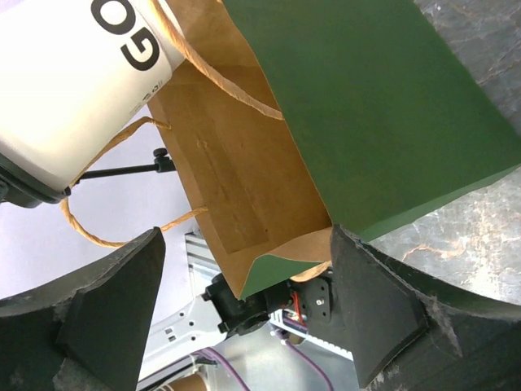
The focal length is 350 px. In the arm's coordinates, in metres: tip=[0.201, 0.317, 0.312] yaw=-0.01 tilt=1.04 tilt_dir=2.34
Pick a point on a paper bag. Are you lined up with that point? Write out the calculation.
Paper bag: at (265, 223)
Spot straight below the gripper: (488, 169)
Error right in the picture ≈ -0.075 m
Error up in the picture ≈ -0.028 m
Picture right, in the arm's axes = (cos(yaw), sin(yaw)) = (cos(-0.01), sin(-0.01)) = (1.000, -0.010)
Picture up, in the arm's axes = (-sin(yaw), cos(yaw)) = (0.010, 1.000)
Move = error right * picture right + error up * picture up = -0.075 * (1.000, -0.010) + (-0.028) * (0.010, 1.000) = (-0.075, -0.027) m
Target = tip + move = (0.201, 0.317) + (-0.075, -0.027) = (0.126, 0.290) m
Distance to move = sqrt((-0.075)^2 + (-0.027)^2) = 0.080 m
Lined up (within 0.02 m)? 0.080 >= 0.02, so no
